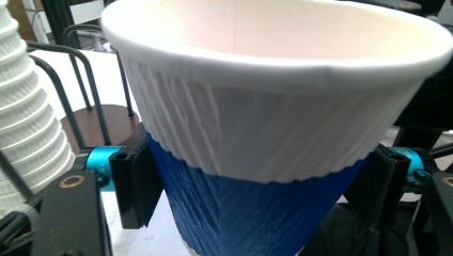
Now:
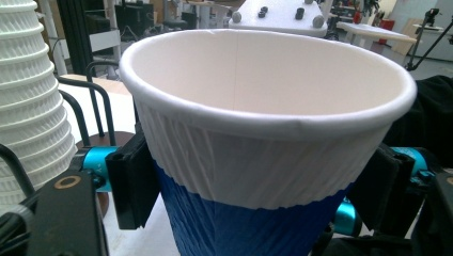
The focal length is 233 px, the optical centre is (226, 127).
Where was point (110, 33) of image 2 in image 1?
[93, 3]
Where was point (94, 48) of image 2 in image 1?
[77, 20]
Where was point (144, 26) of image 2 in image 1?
out of view
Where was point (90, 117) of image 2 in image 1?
[74, 90]
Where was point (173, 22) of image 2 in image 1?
out of view
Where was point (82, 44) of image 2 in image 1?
[63, 15]
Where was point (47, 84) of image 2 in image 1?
[11, 45]
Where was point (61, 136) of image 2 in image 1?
[38, 106]
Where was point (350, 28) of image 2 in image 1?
out of view
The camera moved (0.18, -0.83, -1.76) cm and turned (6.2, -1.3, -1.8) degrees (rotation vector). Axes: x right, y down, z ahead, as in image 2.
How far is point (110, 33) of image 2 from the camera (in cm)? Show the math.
Match in image 1: (93, 3)
Lens distortion: small
With the camera's turn undone = (93, 3) rotated by (-6.2, 1.3, 1.8) degrees = (110, 31)
Disparity in y = 31 - 33 = -2 px, too small to triangulate
Depth ≈ 232.4 cm
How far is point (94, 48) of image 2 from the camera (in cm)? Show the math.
Match in image 1: (77, 20)
Lens distortion: small
With the camera's turn undone = (77, 20) rotated by (-6.2, 1.3, 1.8) degrees = (93, 46)
Disparity in y = 46 - 48 = -2 px, too small to triangulate
Depth ≈ 215.3 cm
